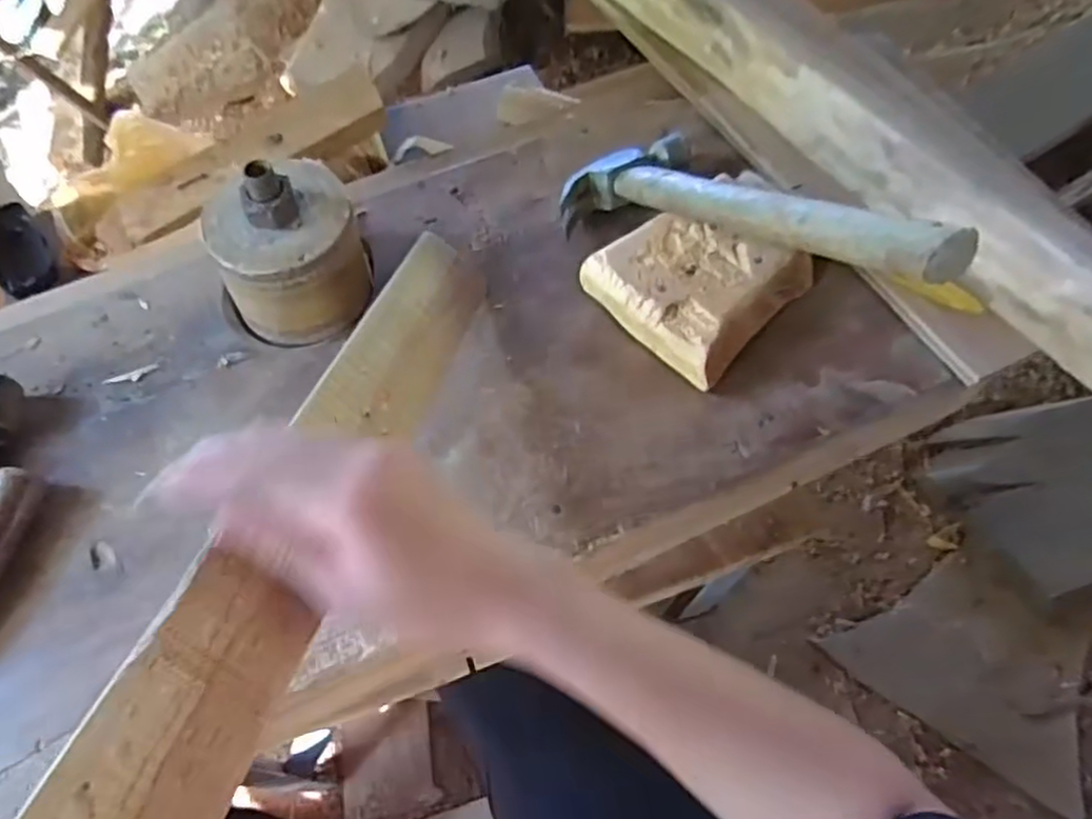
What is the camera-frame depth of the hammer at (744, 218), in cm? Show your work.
Opposite edges: (570, 176), (977, 239)
Real span across the view ≈ 25.1 cm
Span in the image = √((977 - 570)² + (239 - 176)²) = 412 px
Focal length ≈ 700 px
Distance = focal length · real span / span in the image = 700 · 25.1 / 412 = 42.6 cm
